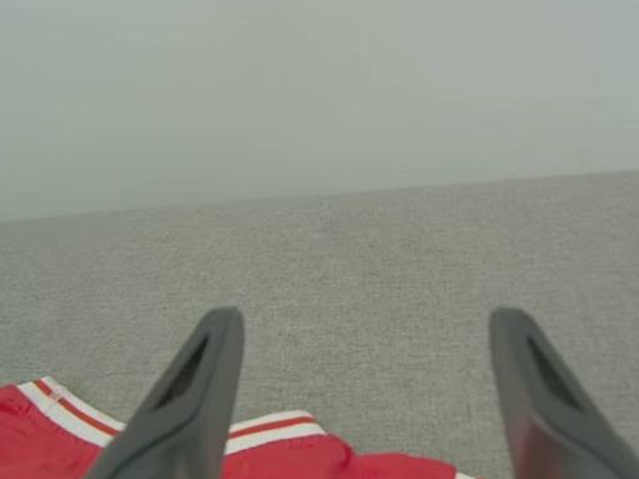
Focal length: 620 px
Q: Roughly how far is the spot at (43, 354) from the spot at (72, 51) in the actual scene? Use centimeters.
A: 37cm
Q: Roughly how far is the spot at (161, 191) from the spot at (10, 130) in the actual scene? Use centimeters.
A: 16cm
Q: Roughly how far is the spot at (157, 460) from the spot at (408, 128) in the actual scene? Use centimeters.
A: 57cm
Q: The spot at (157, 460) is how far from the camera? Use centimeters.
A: 8cm
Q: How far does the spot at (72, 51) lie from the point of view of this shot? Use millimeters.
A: 614mm
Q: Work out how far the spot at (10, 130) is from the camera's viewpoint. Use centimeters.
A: 67cm
